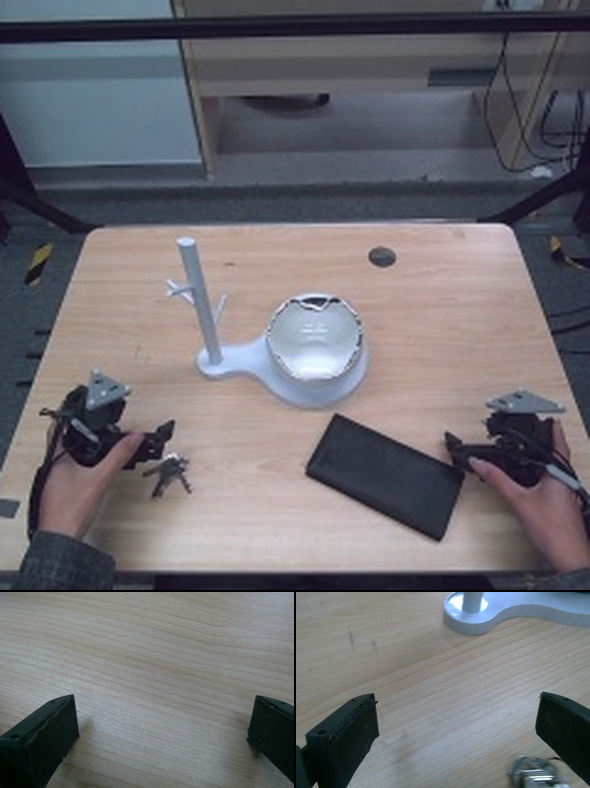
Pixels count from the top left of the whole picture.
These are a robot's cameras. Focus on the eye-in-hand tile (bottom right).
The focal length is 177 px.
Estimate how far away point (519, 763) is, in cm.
12.3
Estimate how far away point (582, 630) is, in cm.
18.6
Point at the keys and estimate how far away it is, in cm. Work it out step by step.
Location: (534, 775)
Edge pixels: (508, 771), (559, 771)
Apparent span = 559 - 508 = 51 px
Real span ~ 3.4 cm
Distance = focal length * real span / apparent span = 177 * 3.4 / 51 = 11.8 cm
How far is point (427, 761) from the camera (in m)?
0.126
